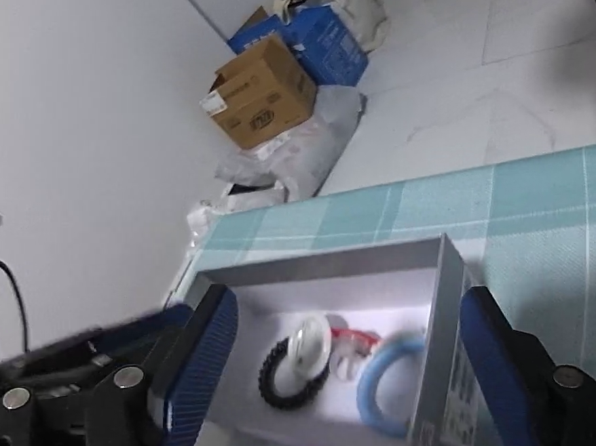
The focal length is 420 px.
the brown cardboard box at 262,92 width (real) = 29.3 centimetres
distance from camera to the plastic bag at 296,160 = 108.9 centimetres
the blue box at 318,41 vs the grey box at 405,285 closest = the grey box
